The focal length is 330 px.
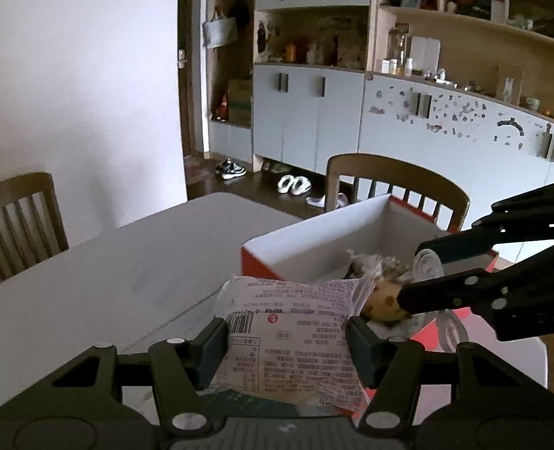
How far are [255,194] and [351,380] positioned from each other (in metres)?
2.543

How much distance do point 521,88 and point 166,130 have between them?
2004 mm

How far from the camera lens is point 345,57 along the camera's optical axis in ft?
7.113

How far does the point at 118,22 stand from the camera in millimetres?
962

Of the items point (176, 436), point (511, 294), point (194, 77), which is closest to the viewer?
point (176, 436)

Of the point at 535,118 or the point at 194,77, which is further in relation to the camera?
the point at 194,77

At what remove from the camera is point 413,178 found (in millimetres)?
904

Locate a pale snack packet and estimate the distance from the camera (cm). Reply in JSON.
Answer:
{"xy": [290, 331], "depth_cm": 14.0}

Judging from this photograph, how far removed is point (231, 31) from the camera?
8.961 feet

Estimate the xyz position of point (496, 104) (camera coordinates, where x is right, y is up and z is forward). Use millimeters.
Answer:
(1222, 707, 1476)

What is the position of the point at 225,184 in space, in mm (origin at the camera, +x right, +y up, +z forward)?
(-444, 348, 2813)

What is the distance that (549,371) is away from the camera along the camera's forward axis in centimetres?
107.9

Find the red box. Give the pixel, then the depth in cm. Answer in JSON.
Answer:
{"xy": [312, 238], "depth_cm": 45.5}

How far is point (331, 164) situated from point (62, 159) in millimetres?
960

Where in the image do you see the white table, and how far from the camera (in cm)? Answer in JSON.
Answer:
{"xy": [92, 296], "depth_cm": 45.4}

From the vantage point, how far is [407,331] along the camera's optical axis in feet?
1.153

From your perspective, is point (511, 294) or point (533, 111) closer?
point (511, 294)

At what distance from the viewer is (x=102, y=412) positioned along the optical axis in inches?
2.15

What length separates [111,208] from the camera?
1256 mm

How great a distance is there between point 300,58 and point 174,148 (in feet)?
5.398
